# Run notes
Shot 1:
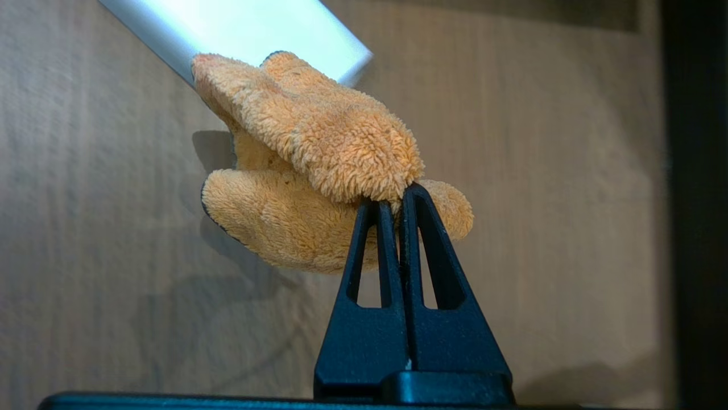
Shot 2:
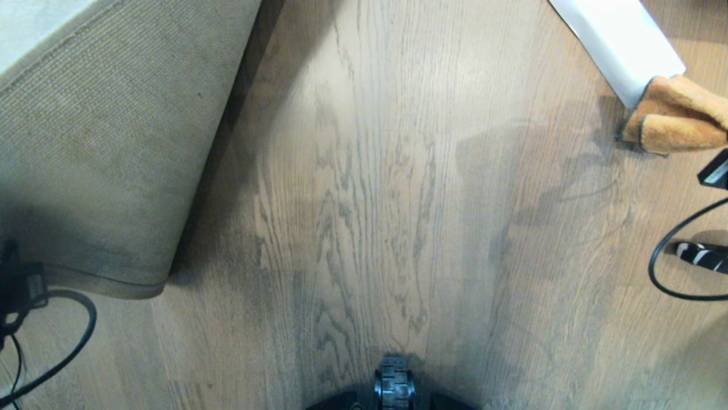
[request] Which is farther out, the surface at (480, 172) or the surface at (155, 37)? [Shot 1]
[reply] the surface at (480, 172)
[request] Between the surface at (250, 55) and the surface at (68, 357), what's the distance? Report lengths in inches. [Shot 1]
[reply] 8.6 inches
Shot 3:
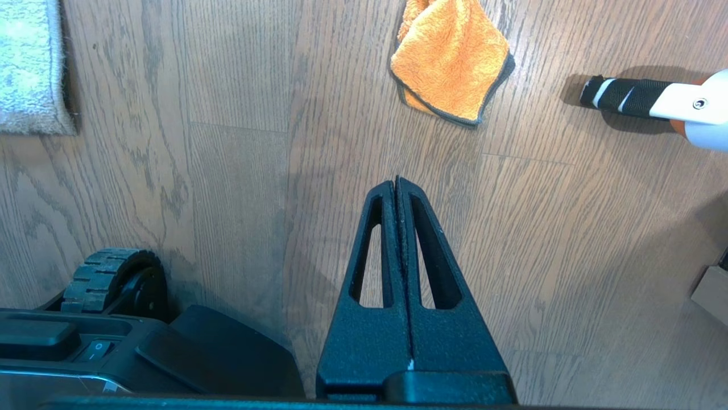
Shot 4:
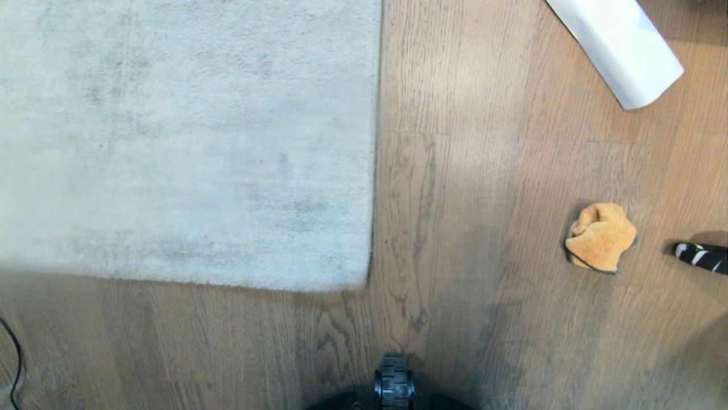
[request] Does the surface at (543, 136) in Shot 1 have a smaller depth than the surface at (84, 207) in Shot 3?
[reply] yes
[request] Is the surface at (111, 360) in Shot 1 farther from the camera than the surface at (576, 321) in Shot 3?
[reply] no
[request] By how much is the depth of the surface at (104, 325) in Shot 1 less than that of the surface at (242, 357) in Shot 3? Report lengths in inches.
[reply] 9.7 inches
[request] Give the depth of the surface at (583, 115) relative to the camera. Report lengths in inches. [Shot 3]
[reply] 17.6 inches
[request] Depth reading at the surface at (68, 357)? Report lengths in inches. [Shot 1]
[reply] 8.9 inches
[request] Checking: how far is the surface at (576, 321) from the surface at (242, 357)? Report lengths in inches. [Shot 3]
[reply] 19.3 inches
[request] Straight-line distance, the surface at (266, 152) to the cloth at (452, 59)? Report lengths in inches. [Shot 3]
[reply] 9.9 inches
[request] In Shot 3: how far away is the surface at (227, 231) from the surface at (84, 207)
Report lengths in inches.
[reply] 8.0 inches
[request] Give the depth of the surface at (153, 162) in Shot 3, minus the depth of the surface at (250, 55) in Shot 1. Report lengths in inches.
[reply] 10.0 inches
